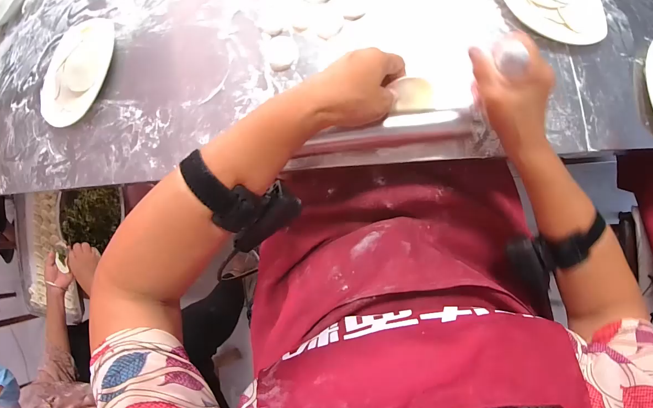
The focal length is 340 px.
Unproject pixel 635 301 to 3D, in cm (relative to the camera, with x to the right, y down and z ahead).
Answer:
(31.6, 11.3, 23.0)

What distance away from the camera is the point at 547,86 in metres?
0.232

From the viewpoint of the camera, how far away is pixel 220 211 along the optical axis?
0.241 m

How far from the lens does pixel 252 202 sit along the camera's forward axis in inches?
10.05

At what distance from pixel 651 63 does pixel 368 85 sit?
46.5 centimetres

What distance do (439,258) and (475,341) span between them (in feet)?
0.411

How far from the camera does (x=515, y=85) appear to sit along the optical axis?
0.241m

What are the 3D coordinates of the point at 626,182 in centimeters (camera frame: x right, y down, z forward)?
(62.5, -3.2, 50.0)

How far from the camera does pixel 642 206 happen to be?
1.438ft

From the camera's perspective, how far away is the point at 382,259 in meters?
0.339

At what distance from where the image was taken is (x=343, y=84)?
248 millimetres

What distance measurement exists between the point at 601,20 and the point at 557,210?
0.314 meters

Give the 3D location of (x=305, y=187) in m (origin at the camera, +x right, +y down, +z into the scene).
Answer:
(-0.026, -0.021, 0.429)

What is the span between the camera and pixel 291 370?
24.4 centimetres

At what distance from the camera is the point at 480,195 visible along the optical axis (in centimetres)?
39.3

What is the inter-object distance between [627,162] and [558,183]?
18.16 inches
